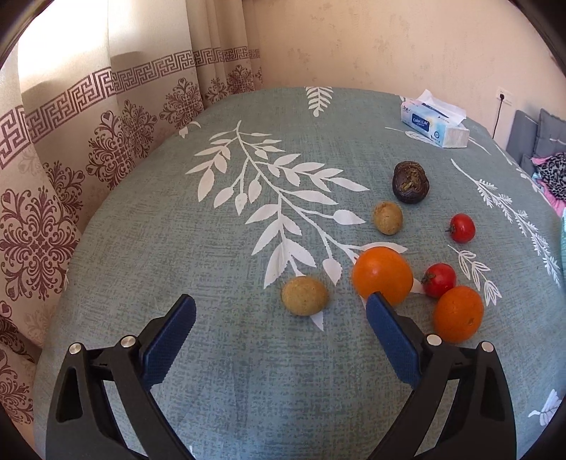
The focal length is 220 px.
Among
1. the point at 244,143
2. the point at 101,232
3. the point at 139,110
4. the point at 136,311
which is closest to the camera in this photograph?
the point at 136,311

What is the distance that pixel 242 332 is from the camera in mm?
127

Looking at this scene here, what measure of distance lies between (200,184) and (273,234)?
113 mm

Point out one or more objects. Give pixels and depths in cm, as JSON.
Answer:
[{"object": "small yellow-brown fruit", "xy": [304, 295], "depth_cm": 12.4}]

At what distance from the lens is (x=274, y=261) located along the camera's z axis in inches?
6.43

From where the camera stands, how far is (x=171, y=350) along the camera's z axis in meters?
0.07

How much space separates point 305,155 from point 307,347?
22.1cm

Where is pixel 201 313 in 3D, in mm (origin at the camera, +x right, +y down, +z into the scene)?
(-54, 55, 135)

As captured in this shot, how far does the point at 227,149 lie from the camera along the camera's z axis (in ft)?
0.92

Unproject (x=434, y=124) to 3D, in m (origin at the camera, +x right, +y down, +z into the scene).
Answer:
(0.267, -0.189, 0.274)

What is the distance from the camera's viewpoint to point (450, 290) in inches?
4.18

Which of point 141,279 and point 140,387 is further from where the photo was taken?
point 141,279

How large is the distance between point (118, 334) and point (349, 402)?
6.22 inches

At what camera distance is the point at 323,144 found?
0.919 ft

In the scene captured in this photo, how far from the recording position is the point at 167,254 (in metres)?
0.17

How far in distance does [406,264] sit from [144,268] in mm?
199

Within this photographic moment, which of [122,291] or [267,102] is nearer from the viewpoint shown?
[122,291]

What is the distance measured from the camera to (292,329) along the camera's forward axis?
0.13 meters
